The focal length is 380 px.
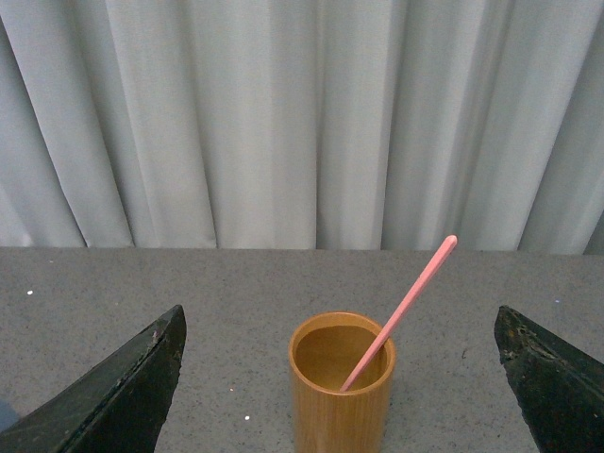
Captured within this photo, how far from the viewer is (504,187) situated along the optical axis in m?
0.613

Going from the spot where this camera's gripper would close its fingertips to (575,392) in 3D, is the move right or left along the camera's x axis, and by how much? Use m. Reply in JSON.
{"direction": "right", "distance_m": 0.046}

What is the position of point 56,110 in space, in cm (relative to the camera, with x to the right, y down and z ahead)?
(-33.3, -16.3, 50.3)

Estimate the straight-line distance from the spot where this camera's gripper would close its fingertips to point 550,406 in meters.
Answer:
0.052

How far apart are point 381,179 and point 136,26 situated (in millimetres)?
386

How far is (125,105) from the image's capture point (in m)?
0.530

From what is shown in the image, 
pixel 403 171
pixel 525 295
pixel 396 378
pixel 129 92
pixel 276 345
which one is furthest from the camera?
pixel 403 171

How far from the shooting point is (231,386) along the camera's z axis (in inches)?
16.03

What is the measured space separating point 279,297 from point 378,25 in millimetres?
381

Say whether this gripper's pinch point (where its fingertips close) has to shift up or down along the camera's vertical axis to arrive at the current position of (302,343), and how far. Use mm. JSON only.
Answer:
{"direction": "down", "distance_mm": 70}

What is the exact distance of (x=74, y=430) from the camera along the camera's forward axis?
60 mm

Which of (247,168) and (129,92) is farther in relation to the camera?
(247,168)

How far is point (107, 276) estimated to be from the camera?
57.1 centimetres

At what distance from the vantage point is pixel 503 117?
57.2cm

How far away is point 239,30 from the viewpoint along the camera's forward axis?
48.2 cm

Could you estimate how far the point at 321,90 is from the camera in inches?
21.35

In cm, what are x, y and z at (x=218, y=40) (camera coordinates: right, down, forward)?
(-11.2, -25.6, 49.9)

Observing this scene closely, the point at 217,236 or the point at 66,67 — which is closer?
the point at 66,67

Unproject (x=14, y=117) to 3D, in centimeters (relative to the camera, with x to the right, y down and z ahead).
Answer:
(-40.5, -16.0, 52.3)

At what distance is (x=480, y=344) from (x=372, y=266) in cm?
19.5

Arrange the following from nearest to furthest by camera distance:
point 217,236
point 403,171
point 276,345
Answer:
point 276,345
point 403,171
point 217,236

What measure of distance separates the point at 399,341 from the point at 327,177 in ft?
0.916

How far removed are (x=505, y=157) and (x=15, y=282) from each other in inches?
30.69

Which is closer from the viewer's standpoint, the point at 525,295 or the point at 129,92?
the point at 129,92

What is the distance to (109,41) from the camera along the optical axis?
1.625ft

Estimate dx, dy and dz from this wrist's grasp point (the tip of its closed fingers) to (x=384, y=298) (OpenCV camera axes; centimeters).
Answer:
(10.8, 7.3, 42.9)

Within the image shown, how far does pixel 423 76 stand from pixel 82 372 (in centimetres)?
58.0
